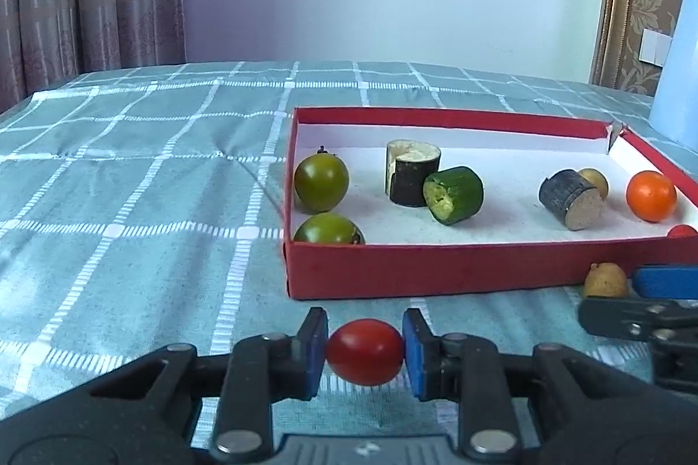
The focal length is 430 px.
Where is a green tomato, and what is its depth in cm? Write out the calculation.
Position in the image: (322, 178)
Endpoints: (298, 198), (344, 165)
Size in pixels = sqrt((344 - 298)^2 + (198 - 165)^2) = 57 px
True size ≈ 3.5 cm
Distance = focal length * true size / size in pixels = 430 * 3.5 / 57 = 26.4 cm
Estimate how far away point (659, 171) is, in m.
0.330
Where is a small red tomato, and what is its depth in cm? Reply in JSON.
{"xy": [364, 351], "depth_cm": 13.3}
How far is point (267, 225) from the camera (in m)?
0.257
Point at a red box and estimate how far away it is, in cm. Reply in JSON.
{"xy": [512, 246], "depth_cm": 19.8}
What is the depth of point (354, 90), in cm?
51.5
